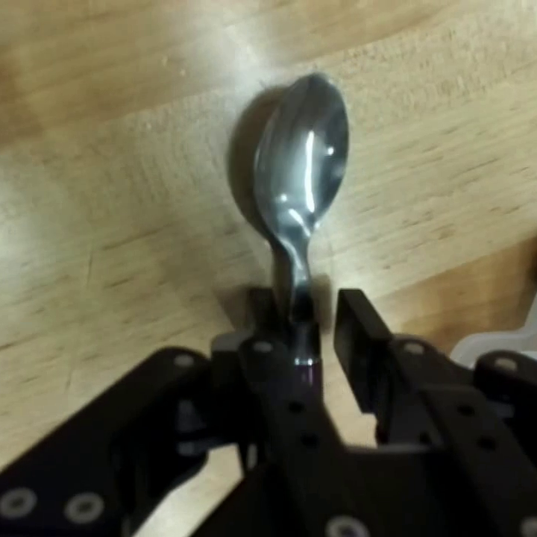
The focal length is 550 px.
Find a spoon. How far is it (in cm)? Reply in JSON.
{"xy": [302, 148], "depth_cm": 14.7}
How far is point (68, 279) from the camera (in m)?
0.15
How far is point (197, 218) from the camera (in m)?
0.16
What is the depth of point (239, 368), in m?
0.13
